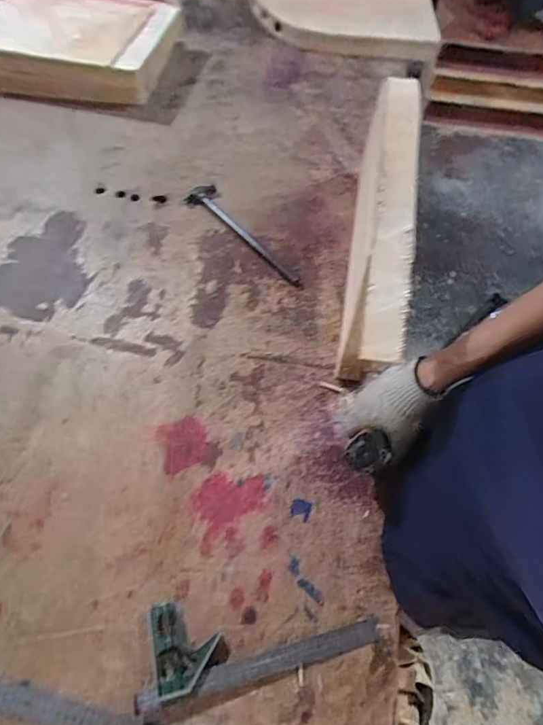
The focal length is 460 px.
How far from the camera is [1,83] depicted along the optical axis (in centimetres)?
103.0

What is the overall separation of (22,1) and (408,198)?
1.058 meters

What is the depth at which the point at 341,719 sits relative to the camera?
0.522 m

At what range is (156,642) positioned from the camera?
0.547 meters

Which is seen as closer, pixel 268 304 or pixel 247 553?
pixel 247 553

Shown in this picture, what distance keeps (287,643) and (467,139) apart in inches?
70.87

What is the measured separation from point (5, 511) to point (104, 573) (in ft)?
0.545

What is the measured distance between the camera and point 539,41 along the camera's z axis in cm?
158.5

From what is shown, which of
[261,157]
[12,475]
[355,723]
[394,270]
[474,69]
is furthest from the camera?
[474,69]

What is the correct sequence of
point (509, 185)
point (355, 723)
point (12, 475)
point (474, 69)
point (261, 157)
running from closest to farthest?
point (355, 723) → point (12, 475) → point (261, 157) → point (474, 69) → point (509, 185)

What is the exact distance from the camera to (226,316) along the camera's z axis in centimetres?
76.9

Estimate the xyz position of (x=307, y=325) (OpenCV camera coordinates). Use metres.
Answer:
(0.059, -0.062, 0.757)

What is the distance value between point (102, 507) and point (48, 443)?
0.435ft

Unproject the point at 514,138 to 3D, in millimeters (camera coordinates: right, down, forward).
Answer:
(914, -844, 1714)

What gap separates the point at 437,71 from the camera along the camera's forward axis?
1.446 m

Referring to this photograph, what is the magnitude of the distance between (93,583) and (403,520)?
39.9 cm

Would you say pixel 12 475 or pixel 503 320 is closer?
pixel 503 320

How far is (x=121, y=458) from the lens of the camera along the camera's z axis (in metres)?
0.659

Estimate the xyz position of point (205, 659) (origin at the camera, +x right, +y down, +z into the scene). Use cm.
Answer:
(-7.8, 35.2, 54.1)

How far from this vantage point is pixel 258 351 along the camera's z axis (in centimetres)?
74.0

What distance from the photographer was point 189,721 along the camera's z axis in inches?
20.29

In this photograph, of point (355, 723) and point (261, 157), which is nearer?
point (355, 723)

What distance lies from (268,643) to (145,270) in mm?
614
